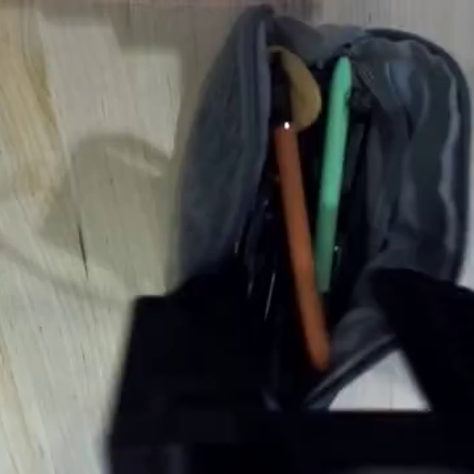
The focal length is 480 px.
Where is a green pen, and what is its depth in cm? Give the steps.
Pixel: (333, 171)
Edges: (321, 292), (342, 58)
Span in the image = √((342 - 321)² + (292 - 58)²) = 235 px
Real span ≈ 10.9 cm
Depth = focal length · real span / span in the image = 480 · 10.9 / 235 = 22.3 cm
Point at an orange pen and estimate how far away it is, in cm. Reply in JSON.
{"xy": [296, 237], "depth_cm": 22.2}
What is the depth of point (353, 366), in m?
0.209
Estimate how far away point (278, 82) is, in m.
0.217
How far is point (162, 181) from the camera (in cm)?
26.3
